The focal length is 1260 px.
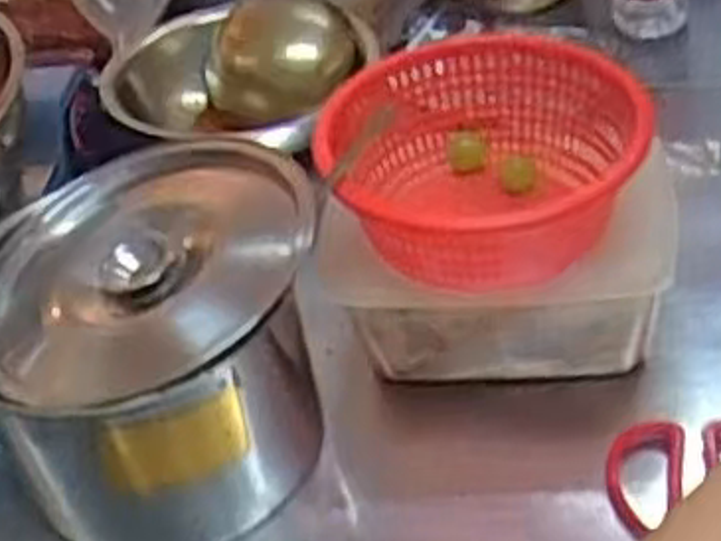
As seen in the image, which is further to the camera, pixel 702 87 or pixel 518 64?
pixel 702 87

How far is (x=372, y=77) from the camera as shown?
29.58 inches

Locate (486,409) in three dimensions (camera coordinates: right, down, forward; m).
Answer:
(0.078, 0.086, 0.769)

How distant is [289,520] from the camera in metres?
0.703

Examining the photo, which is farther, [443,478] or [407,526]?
[443,478]

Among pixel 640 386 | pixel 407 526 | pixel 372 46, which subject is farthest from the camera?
pixel 372 46

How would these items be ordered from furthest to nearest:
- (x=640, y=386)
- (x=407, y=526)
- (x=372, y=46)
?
(x=372, y=46) → (x=640, y=386) → (x=407, y=526)

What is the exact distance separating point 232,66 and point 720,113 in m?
0.411

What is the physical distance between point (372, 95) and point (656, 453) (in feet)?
0.867

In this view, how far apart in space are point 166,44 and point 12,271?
38.3cm

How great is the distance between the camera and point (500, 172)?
765 millimetres

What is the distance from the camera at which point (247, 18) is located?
1.031 m

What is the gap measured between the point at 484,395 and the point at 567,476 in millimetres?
75

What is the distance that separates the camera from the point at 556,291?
2.263ft

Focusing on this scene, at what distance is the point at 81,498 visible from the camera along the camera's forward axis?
0.702 meters

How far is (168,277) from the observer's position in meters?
0.677

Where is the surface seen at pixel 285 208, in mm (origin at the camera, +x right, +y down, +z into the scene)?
(-42, -35, 714)

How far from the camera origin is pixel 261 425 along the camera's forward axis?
0.714 metres

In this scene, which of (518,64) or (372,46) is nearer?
(518,64)

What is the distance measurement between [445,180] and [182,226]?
0.164 meters

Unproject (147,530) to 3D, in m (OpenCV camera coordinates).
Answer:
(-0.118, 0.145, 0.703)

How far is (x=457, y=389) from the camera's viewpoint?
2.519 feet

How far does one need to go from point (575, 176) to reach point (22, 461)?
1.186ft
